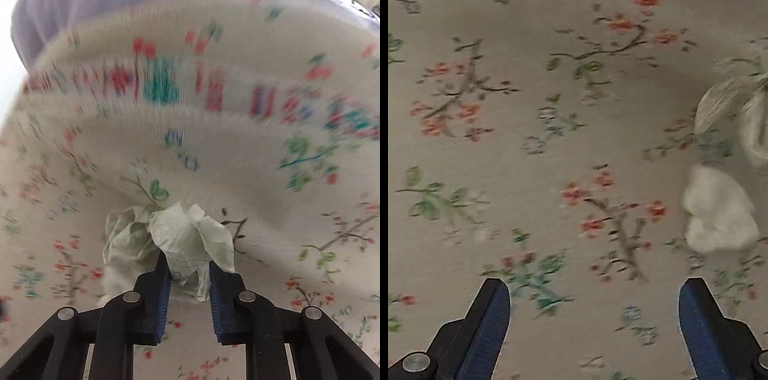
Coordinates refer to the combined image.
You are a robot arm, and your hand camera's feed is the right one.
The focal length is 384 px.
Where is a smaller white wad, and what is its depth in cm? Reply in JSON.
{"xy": [717, 215], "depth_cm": 21.2}
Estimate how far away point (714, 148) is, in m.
0.23
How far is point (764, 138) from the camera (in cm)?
18.0
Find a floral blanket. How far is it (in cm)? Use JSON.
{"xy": [482, 112], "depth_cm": 19.4}
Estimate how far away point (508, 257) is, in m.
0.18
